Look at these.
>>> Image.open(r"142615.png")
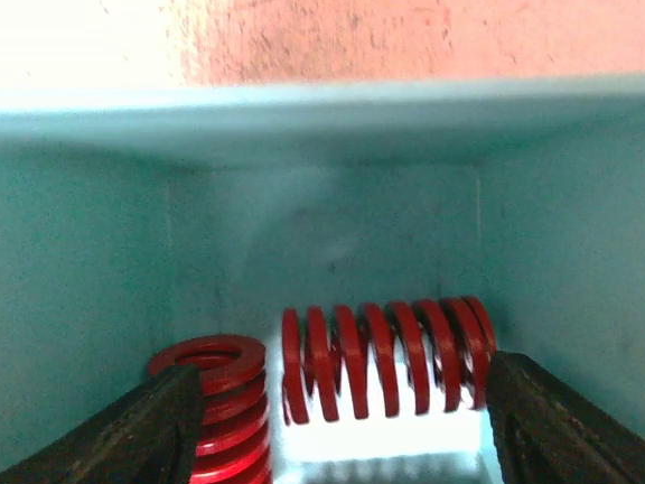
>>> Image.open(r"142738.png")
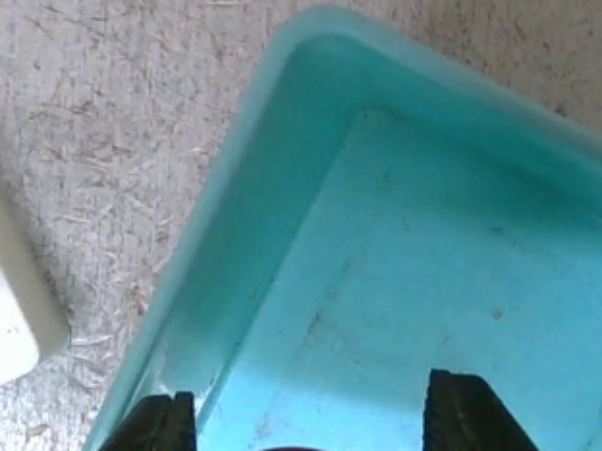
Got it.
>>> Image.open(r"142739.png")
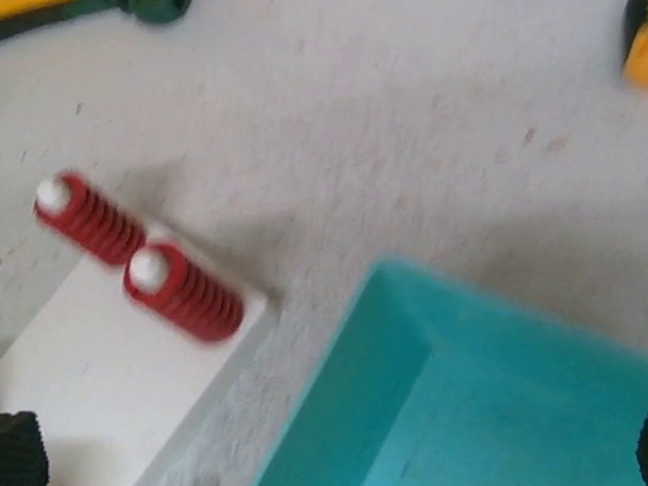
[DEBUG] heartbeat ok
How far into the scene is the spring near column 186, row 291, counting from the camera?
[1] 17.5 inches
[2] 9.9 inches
2
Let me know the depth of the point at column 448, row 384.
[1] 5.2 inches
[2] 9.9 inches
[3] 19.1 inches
2
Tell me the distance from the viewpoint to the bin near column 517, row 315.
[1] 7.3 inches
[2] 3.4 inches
1
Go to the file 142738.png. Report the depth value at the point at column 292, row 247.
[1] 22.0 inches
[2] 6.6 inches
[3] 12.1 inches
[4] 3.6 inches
2
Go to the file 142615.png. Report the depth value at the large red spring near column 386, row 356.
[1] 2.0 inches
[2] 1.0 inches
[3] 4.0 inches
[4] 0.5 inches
3
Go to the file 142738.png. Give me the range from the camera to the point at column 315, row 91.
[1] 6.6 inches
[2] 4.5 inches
2
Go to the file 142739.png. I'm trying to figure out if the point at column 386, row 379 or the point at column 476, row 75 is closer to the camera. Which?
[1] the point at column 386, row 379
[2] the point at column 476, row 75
1
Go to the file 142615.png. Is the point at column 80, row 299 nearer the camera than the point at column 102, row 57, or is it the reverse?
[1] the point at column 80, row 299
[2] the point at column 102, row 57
1
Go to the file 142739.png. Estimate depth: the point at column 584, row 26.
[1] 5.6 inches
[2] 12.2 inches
2
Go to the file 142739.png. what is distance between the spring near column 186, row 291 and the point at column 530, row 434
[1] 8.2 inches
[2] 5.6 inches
2
